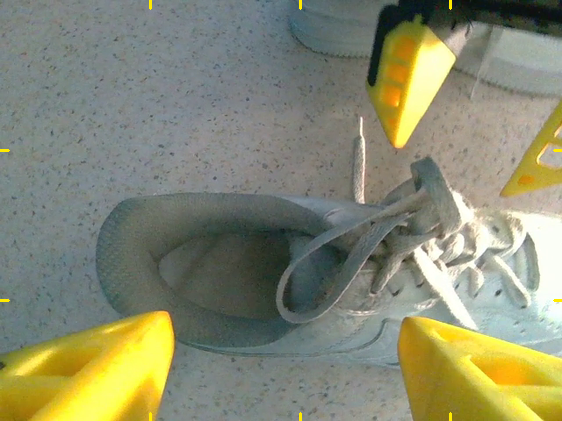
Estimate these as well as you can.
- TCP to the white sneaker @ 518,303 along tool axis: 6 centimetres
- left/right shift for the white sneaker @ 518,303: 11 centimetres to the right
